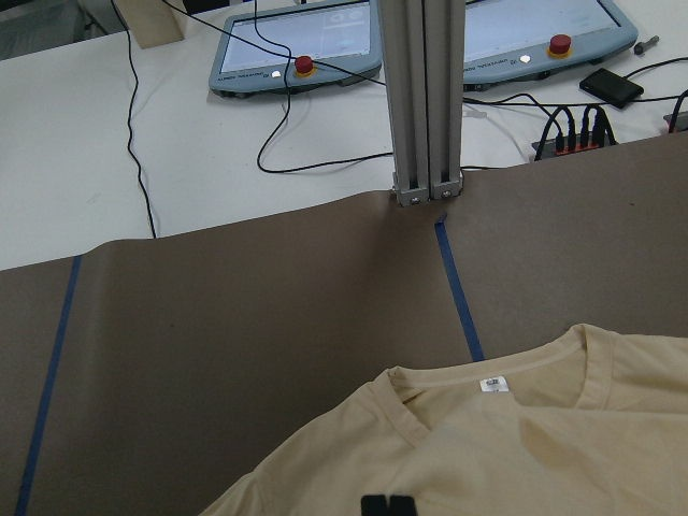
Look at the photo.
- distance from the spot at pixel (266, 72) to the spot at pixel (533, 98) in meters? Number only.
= 0.425
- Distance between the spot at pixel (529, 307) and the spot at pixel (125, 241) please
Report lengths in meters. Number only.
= 0.428
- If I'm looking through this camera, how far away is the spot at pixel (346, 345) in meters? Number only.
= 0.443
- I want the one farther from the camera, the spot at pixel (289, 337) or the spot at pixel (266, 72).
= spot at pixel (266, 72)
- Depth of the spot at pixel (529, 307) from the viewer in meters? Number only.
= 0.436
